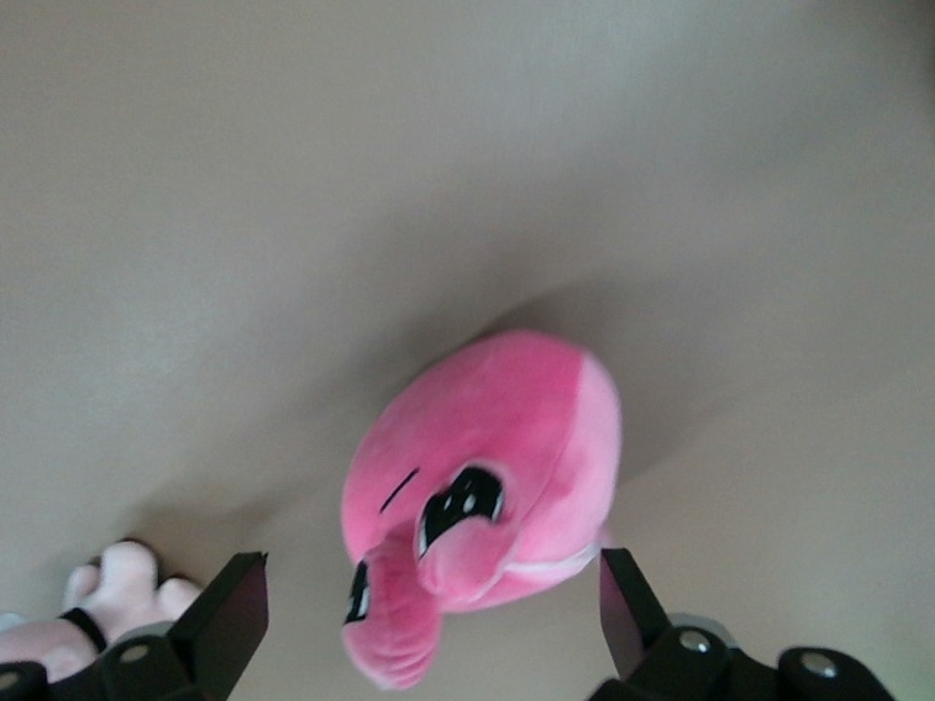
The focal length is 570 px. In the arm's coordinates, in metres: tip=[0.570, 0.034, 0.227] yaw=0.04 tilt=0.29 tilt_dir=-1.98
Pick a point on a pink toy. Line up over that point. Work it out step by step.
Pink toy: at (478, 488)
Spot straight below the gripper: (487, 348)
Offset right in the image ≈ 0.006 m
Offset up in the image ≈ -0.022 m
Image right, in the arm's axes = (cos(yaw), sin(yaw)) = (cos(0.04), sin(0.04)) = (0.999, 0.040)
Image up, in the arm's axes = (-sin(yaw), cos(yaw)) = (-0.040, 0.999)
Move = offset right * image right + offset up * image up = 0.006 * (0.999, 0.040) + (-0.022) * (-0.040, 0.999) = (0.007, -0.022) m
Goal = tip + move = (0.570, 0.034) + (0.007, -0.022) = (0.577, 0.012) m
Distance to move = sqrt(0.007^2 + (-0.022)^2) = 0.023 m
Lined up before the move (within 0.02 m)? 0.023 >= 0.02, so no
